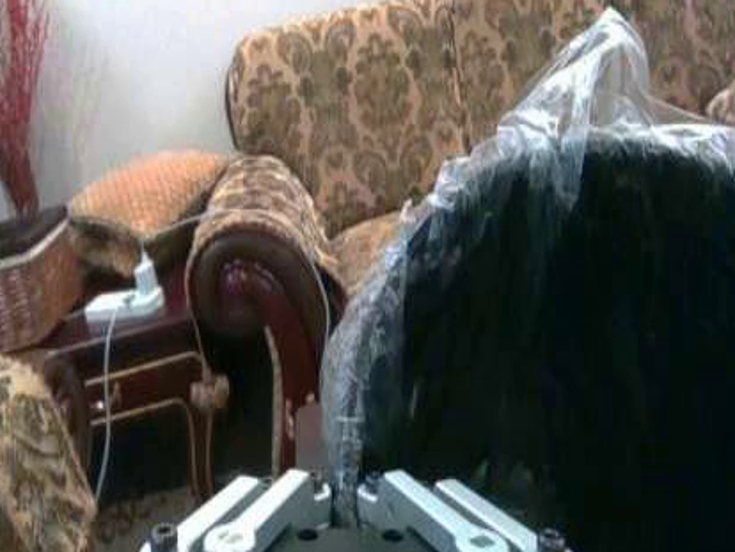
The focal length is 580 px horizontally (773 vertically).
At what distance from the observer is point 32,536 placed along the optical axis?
0.789 metres

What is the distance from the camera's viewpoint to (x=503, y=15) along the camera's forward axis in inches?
75.33

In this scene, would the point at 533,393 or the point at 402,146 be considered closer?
the point at 533,393

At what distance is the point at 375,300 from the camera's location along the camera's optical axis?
0.722 ft

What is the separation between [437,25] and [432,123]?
23.9cm

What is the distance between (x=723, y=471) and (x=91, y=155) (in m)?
2.208

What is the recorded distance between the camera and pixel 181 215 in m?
1.650

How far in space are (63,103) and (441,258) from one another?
217.6 centimetres

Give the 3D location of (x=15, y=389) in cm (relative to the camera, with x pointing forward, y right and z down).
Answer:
(86.4, -56.4, 13.6)

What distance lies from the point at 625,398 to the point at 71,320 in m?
1.516

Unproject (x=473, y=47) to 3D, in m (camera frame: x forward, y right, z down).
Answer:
(1.916, 0.337, -0.561)

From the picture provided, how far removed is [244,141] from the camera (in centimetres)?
185.8

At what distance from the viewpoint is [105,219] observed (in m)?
1.636

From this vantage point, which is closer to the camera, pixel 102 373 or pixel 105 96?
pixel 102 373

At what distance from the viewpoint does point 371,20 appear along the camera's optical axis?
1.875 meters

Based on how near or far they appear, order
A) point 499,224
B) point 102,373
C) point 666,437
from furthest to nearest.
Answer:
point 102,373 > point 666,437 > point 499,224

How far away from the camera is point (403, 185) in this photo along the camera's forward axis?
189.7cm

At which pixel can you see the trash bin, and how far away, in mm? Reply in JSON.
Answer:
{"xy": [654, 426], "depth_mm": 284}
